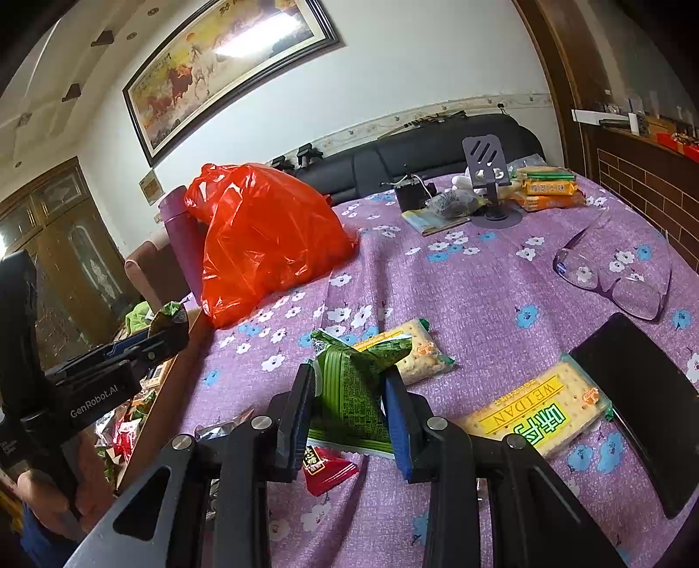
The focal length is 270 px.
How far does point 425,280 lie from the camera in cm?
28.2

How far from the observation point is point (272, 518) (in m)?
0.131

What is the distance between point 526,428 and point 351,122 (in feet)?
5.973

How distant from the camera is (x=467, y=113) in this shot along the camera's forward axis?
1.223m

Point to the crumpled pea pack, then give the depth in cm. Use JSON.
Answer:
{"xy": [349, 385], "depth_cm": 10.7}

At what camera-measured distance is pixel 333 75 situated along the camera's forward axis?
1259mm

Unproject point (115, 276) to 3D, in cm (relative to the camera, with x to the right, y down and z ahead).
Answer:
(-300.8, -32.3, 254.3)

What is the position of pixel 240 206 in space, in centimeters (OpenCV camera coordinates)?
(-13.9, -12.6, 32.3)

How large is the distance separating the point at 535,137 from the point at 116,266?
441.4 centimetres

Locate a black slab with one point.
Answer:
(642, 401)

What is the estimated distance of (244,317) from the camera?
1.231 feet

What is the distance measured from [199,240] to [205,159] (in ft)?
6.387

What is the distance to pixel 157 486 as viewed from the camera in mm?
47

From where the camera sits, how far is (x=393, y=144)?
1.344m

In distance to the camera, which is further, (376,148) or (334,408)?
(376,148)

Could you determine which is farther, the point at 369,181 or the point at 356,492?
the point at 369,181

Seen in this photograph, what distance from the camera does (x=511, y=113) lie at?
3.630ft

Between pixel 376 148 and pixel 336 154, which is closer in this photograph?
pixel 376 148

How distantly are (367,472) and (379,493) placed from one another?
0.018m
